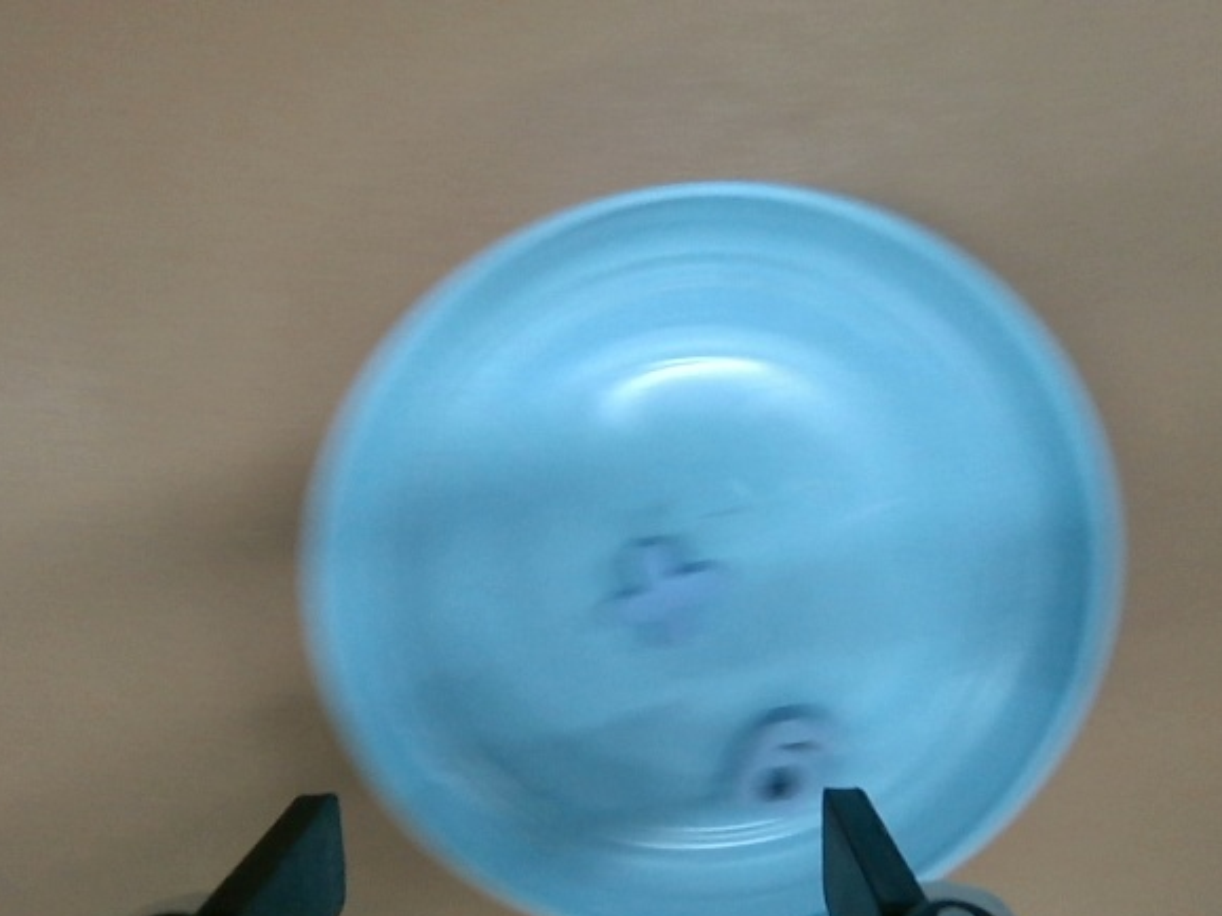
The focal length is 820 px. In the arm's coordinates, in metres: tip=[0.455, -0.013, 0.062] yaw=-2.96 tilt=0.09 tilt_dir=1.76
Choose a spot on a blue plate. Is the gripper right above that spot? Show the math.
Blue plate: at (712, 507)
Where the gripper would land: (593, 682)
Error right in the image ≈ 0.031 m
Error up in the image ≈ 0.048 m
Image right, in the arm's axes = (cos(yaw), sin(yaw)) = (cos(-2.96), sin(-2.96)) = (-0.984, -0.181)
Image up, in the arm's axes = (-sin(yaw), cos(yaw)) = (0.181, -0.984)
Move = error right · image right + error up · image up = 0.031 · (-0.984, -0.181) + 0.048 · (0.181, -0.984) = (-0.022, -0.053) m
Target = tip + move = (0.455, -0.013) + (-0.022, -0.053) = (0.433, -0.066) m
Distance to move = √((-0.022)² + (-0.053)²) = 0.057 m
Lined up (within 0.02 m)? 0.057 ≥ 0.02, so no
